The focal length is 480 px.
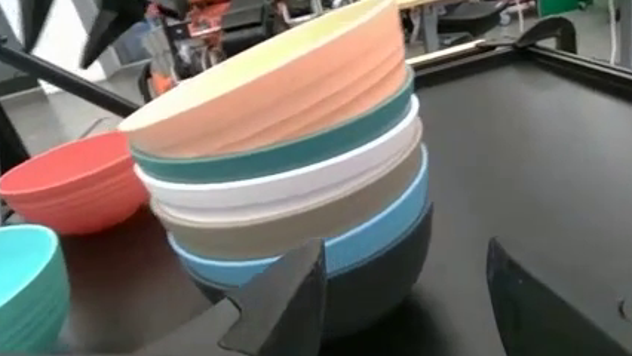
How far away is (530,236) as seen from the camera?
33.3 centimetres

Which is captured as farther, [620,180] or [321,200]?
[620,180]

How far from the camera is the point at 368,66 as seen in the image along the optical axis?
20.0 cm

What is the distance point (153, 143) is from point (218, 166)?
0.096ft

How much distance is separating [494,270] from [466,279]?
228 millimetres

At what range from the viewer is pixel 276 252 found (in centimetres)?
21.7

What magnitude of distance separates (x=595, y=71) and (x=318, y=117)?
503 mm

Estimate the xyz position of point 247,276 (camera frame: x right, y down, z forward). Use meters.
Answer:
(-0.031, 0.045, 0.224)

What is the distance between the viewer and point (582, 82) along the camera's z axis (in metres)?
0.570

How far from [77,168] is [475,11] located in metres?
3.312

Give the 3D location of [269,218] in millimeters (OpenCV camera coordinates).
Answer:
(-19, 17, 209)

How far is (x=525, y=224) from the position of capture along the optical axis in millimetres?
347

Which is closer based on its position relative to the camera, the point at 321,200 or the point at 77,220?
the point at 321,200

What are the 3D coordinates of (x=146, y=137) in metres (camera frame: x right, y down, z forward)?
(-0.069, -0.017, 0.205)

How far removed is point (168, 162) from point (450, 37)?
11.210 feet

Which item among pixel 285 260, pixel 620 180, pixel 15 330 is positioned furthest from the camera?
pixel 620 180

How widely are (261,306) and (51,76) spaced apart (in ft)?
2.183

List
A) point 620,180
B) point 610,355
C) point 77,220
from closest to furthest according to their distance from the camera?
point 610,355
point 620,180
point 77,220

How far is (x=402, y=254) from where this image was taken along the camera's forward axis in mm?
238

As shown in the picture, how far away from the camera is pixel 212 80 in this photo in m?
0.304

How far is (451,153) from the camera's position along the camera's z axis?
0.486 m

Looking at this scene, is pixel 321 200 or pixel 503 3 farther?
pixel 503 3

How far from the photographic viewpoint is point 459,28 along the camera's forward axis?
331.7 cm
